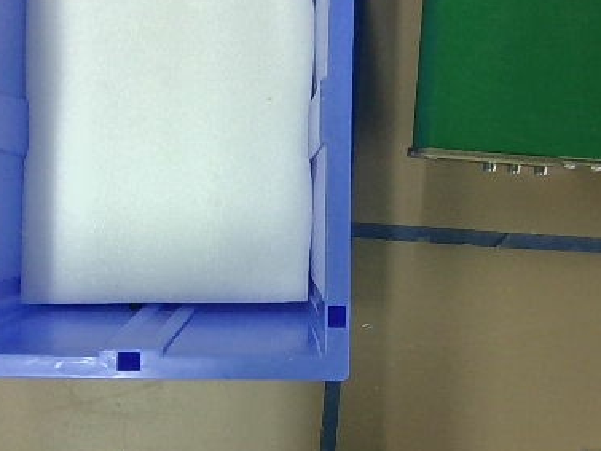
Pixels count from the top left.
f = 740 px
Is the camera more than 20cm away from the surface at (297, 47)? Reply YES or NO.
YES

If you measured straight from the surface at (432, 176) to the surface at (297, 47) with a ruler, what would you get? Round it.
12cm

How far back from the lens is the surface at (39, 305)? Round it.
43cm

distance camera the surface at (526, 437)
Round it.
48cm

Please compute the straight-line distance between the surface at (19, 260) and the surface at (509, 279). Round it.
30cm

